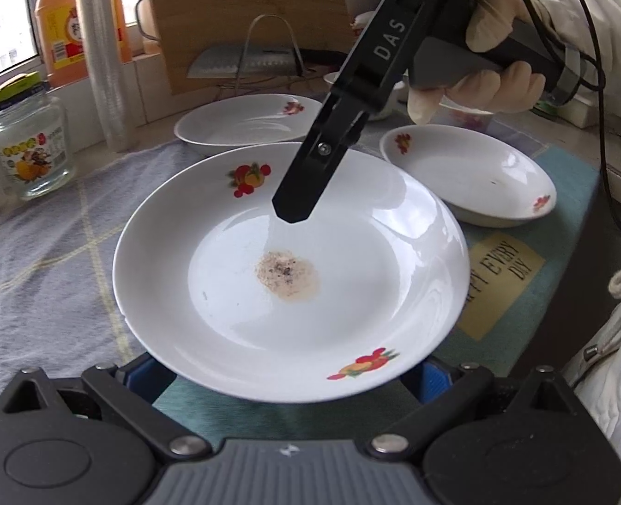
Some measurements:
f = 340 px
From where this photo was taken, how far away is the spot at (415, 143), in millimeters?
Around 351 millimeters.
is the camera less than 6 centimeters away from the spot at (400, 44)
Nope.
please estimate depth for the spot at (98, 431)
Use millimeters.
Around 53 millimeters.
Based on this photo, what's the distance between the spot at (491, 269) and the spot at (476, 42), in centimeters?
Around 15.9 centimeters.
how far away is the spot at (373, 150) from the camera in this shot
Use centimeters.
Around 37.4 centimeters.
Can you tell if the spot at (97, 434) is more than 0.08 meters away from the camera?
Nope.
